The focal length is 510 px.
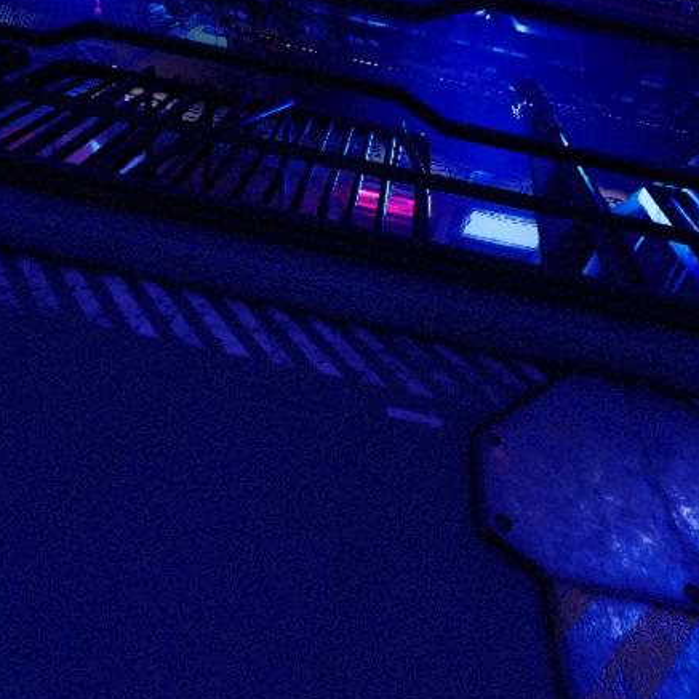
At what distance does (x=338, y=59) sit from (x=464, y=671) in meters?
25.8

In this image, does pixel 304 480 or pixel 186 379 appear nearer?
pixel 304 480

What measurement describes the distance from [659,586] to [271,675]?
94 centimetres

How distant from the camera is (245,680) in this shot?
41.6 inches

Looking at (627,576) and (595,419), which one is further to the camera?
(595,419)

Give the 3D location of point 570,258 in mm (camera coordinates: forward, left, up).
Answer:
(2767, -1203, 510)

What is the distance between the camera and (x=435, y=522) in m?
1.36

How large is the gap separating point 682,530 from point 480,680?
2.36 ft

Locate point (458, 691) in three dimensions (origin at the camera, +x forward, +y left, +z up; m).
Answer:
(1.11, -0.22, -0.68)

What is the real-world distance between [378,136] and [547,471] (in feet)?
10.2

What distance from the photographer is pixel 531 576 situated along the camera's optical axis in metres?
1.31

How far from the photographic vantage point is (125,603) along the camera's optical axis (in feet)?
3.62

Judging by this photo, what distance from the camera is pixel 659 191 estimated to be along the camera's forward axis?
12.7 ft

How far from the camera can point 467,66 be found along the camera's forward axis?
43.4 feet

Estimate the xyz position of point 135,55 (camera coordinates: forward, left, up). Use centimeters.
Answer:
(2738, 1223, 1686)

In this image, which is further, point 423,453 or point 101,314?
point 101,314

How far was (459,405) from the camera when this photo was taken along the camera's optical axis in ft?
5.41

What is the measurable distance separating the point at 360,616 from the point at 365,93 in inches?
54.5

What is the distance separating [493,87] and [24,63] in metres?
23.1

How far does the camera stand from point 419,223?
2.77 meters

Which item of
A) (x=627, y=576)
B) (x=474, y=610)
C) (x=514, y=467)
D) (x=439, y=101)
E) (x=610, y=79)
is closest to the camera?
(x=474, y=610)

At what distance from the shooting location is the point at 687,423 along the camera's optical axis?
173 centimetres

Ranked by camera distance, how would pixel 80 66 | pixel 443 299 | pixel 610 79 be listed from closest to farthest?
pixel 443 299 < pixel 80 66 < pixel 610 79
